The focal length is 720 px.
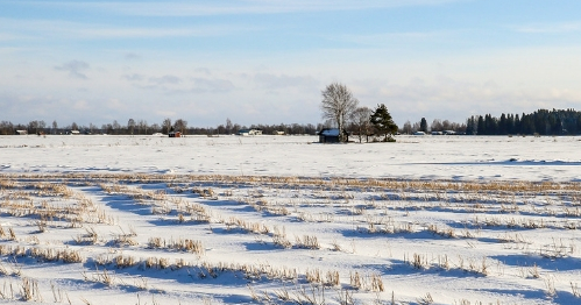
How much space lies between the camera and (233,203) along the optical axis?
1967 centimetres

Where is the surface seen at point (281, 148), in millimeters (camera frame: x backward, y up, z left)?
(-79037, 351, 702)

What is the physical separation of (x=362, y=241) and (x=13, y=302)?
549cm

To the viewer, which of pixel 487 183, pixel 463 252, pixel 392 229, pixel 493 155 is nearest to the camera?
pixel 463 252

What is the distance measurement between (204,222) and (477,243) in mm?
6182

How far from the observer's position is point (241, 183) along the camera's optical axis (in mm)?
28221

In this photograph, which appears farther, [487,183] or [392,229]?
[487,183]

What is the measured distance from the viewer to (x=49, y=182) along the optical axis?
3067 cm

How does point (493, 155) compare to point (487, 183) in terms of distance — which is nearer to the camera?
point (487, 183)

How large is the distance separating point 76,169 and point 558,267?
1457 inches

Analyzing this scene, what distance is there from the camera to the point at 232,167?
44.0m

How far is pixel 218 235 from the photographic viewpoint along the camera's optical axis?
13298mm

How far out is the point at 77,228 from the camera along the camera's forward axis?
48.1 ft

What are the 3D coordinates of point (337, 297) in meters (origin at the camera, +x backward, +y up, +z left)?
(-7.67, -1.54, -0.50)

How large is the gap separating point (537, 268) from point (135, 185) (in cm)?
2079

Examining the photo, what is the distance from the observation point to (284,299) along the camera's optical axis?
766 centimetres

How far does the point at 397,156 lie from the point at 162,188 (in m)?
33.7

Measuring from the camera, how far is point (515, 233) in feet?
39.8

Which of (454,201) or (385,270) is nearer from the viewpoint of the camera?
(385,270)

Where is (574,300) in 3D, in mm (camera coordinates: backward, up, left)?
(-6943, -1518, -2886)

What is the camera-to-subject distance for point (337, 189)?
24.0 meters

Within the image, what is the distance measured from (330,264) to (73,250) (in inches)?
161

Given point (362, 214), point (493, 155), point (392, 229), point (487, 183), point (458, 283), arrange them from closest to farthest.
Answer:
point (458, 283) → point (392, 229) → point (362, 214) → point (487, 183) → point (493, 155)
